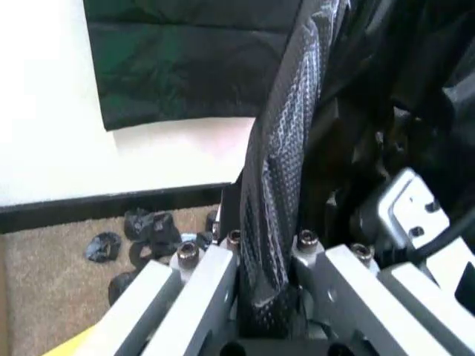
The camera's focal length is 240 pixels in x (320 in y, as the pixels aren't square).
Check whether the width of the garbage bag near x=102, y=248 is under 10cm.
A: No
B: Yes
B: Yes
How far does the garbage bag near x=102, y=248 lie from the point of view of this shot?
A: 22.5cm
B: 48.6cm
B: 48.6cm
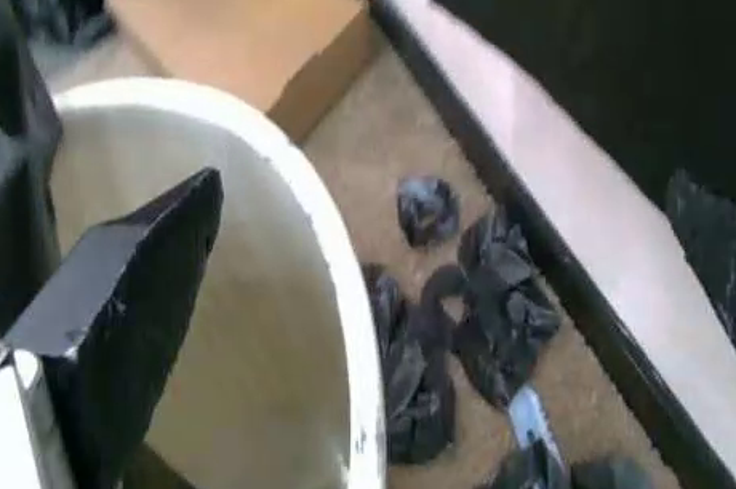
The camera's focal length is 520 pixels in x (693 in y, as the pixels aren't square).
How far does the box near x=284, y=40 lie from the point of view of this shot?
A: 55.8cm
B: 159.9cm
C: 270.7cm
D: 94.5cm
A: 55.8cm
